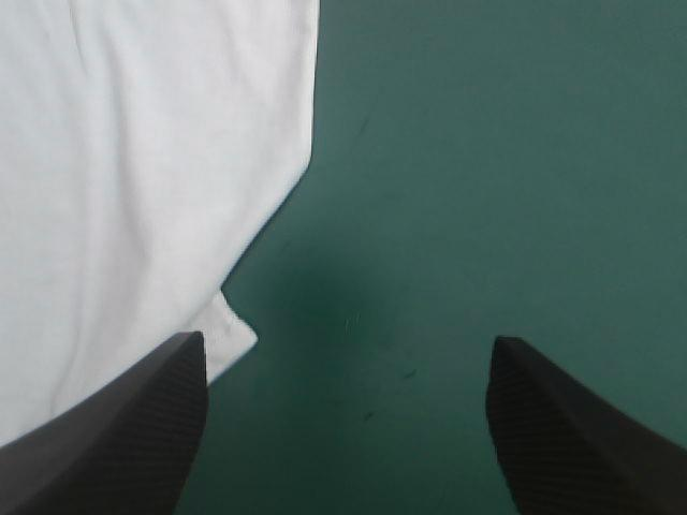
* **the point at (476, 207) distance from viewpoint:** 31.7 centimetres
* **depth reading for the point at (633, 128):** 32.6 centimetres
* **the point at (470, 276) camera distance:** 31.3 centimetres
